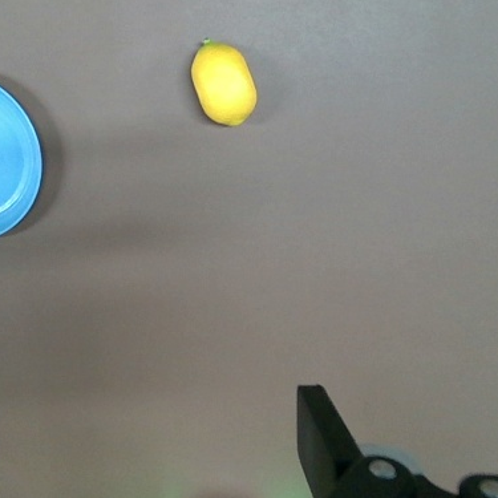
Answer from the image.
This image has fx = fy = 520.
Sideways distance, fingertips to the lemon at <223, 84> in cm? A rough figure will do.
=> 6 centimeters right, approximately.
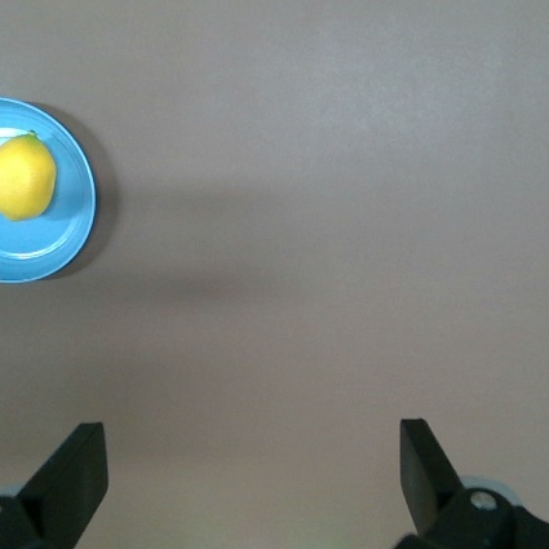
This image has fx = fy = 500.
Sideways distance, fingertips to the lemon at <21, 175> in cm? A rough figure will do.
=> 25 centimeters left, approximately.
